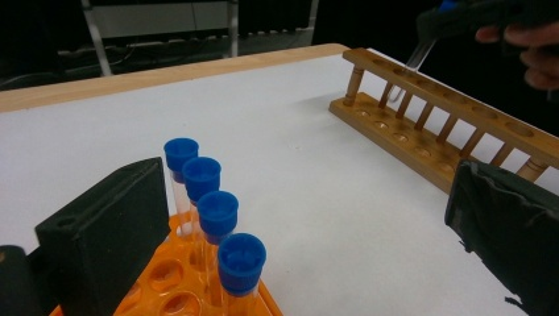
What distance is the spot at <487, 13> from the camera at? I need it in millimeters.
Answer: 233
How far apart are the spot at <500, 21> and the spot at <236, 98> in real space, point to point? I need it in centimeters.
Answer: 29.6
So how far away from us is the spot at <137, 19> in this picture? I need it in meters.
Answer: 1.487
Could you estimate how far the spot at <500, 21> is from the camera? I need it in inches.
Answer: 9.0
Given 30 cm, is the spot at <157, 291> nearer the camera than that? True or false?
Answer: true
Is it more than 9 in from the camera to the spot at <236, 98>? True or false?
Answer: true
